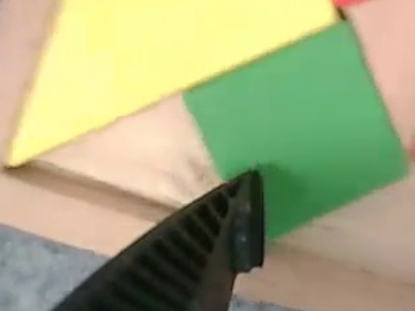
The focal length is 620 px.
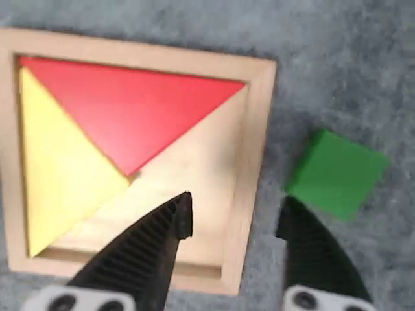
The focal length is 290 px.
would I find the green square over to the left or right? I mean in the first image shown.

Right.

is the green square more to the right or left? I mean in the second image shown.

Right.

